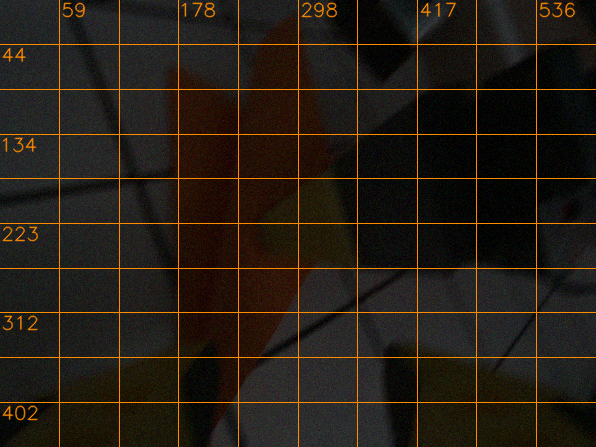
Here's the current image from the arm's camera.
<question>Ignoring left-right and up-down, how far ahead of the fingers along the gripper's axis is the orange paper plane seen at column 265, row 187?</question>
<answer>7.2 centimetres</answer>
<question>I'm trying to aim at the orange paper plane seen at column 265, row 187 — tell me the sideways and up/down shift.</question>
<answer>Left by 1.4 centimetres and up by 2.0 centimetres</answer>
